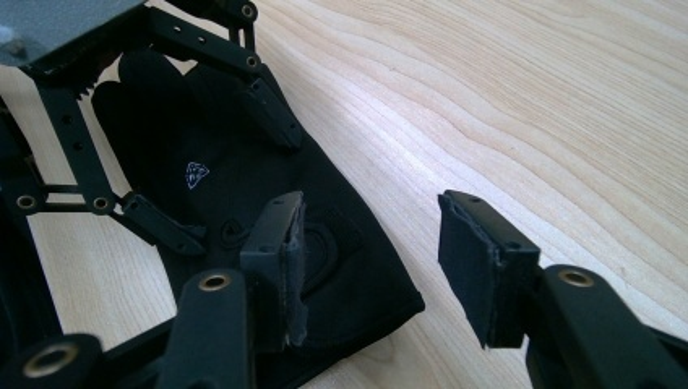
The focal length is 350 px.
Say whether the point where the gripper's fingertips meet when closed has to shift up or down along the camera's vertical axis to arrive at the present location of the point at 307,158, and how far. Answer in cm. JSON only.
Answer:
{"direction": "up", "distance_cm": 2.6}

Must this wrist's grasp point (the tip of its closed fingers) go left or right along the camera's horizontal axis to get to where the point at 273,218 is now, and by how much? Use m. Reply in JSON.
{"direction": "left", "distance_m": 0.026}

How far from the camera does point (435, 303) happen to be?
0.519 feet

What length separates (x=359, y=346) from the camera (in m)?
0.15

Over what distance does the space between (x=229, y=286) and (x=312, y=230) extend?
9.6 cm

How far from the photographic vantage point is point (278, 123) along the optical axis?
0.18 m

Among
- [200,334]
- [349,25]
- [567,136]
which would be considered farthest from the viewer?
[349,25]

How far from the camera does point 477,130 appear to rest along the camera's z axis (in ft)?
0.66

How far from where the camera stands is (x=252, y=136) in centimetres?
20.0

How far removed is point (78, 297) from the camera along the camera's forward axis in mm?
180

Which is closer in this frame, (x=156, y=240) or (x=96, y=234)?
(x=156, y=240)

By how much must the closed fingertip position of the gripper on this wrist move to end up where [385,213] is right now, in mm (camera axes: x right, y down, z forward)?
(13, 3, 70)

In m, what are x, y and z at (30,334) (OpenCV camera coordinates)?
(-0.171, 0.077, 0.191)

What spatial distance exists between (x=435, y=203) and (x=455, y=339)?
0.07 m

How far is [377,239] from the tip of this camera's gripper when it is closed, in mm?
48

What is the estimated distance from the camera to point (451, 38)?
238 millimetres

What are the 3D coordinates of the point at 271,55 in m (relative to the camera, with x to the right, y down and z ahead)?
(-0.051, -0.099, 0.251)

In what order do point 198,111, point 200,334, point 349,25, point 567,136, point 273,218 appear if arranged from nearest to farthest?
point 200,334 < point 273,218 < point 567,136 < point 198,111 < point 349,25

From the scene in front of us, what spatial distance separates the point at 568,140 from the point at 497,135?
37mm

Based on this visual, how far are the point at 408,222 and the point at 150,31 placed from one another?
142mm

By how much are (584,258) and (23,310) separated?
0.30 meters

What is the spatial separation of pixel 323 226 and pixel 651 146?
0.575 ft

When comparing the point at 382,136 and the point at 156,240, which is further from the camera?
the point at 382,136

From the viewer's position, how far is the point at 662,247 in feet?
0.52

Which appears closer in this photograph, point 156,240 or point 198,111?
point 156,240

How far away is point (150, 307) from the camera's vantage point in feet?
0.57

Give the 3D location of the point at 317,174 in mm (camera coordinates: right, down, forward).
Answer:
(-14, -10, 183)
